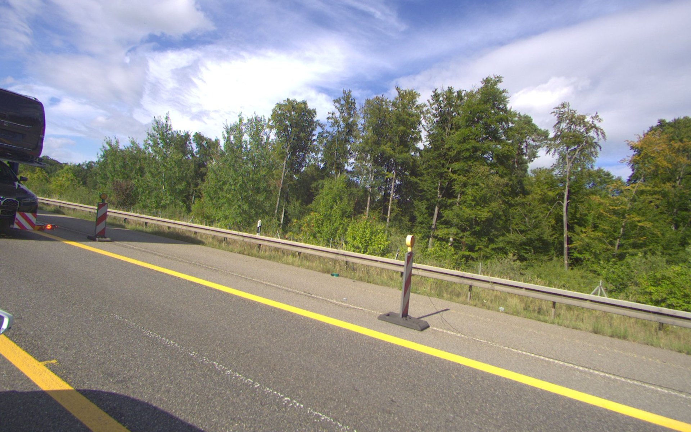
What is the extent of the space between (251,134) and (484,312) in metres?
25.9

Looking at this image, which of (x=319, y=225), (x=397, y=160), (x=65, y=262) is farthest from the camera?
(x=397, y=160)

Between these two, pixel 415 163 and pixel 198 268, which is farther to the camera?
pixel 415 163

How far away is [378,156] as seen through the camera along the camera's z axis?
213 ft

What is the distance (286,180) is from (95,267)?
2633 inches

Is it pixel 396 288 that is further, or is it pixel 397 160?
pixel 397 160

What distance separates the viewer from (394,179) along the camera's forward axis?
60336mm

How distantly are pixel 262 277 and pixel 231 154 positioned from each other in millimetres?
22699

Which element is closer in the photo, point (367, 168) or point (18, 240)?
point (18, 240)

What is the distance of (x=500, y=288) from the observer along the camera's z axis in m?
8.94

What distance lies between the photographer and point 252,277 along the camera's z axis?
28.4ft

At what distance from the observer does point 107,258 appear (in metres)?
8.58

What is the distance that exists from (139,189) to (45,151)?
94.5 ft

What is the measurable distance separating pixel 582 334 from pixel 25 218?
13.5m

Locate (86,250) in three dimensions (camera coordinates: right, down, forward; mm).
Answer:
(-6841, 629, 9313)

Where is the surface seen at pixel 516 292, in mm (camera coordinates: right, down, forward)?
(4197, 1579, 8799)

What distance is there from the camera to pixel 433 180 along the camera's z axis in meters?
55.8

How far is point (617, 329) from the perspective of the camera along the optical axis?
24.1 feet

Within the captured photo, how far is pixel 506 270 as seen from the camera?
1831 centimetres

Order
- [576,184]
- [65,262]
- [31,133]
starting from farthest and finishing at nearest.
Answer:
[576,184]
[31,133]
[65,262]

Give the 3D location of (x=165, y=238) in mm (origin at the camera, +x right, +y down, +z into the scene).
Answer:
(-7835, 519, 15318)

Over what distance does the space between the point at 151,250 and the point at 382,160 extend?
5602cm

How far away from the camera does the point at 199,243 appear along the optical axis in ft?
48.7
